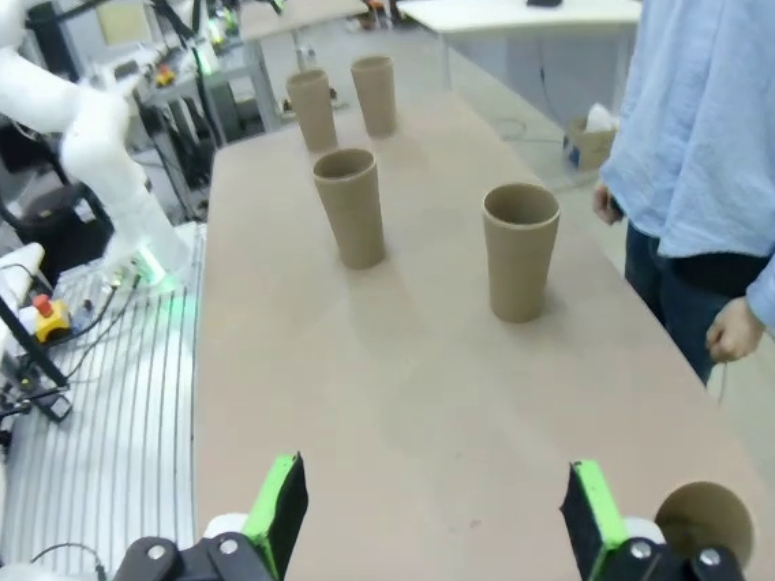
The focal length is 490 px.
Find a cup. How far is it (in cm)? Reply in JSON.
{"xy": [515, 265], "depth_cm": 53.4}
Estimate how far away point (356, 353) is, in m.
0.615
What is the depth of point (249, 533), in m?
0.099
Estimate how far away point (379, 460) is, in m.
0.511
